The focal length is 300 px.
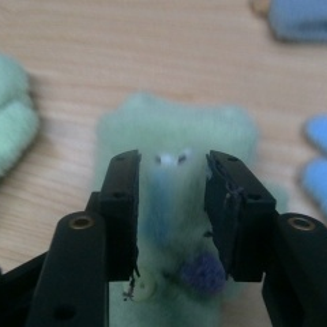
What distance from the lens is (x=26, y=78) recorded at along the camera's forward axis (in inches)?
5.96

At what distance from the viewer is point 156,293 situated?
0.088m

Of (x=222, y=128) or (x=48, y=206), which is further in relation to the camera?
(x=48, y=206)

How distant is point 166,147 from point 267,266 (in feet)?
0.157

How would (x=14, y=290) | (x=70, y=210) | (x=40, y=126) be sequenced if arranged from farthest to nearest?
(x=40, y=126), (x=70, y=210), (x=14, y=290)

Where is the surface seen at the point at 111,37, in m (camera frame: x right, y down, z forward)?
(-0.034, -0.082, 0.189)

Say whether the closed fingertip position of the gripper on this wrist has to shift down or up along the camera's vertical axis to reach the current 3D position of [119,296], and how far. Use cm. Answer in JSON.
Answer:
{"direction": "down", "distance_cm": 3.4}

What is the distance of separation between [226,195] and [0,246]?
106 millimetres

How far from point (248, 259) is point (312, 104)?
0.119 meters

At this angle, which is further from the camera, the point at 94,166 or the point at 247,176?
the point at 94,166

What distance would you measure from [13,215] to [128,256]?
8.8 centimetres

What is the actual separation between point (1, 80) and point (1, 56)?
19 mm

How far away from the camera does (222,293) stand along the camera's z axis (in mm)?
116

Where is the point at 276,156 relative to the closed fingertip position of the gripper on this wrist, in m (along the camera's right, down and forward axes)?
(0.053, -0.010, 0.035)

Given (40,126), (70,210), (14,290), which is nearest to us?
(14,290)

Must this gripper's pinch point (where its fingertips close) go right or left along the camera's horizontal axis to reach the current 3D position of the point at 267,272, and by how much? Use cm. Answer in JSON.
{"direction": "right", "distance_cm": 2.3}

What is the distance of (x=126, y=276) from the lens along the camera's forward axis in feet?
0.240

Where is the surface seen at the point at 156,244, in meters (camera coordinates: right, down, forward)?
(-0.003, 0.025, 0.093)

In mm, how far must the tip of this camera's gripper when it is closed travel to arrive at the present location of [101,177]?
38

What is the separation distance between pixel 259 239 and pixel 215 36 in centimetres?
15.1

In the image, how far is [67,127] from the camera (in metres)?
0.157

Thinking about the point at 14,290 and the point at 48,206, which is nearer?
the point at 14,290

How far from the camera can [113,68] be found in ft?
0.579

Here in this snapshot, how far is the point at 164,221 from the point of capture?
9.4 cm

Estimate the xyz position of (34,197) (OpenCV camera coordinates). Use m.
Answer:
(-0.062, 0.016, 0.139)

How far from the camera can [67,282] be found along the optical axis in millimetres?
51

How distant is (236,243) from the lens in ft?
0.239
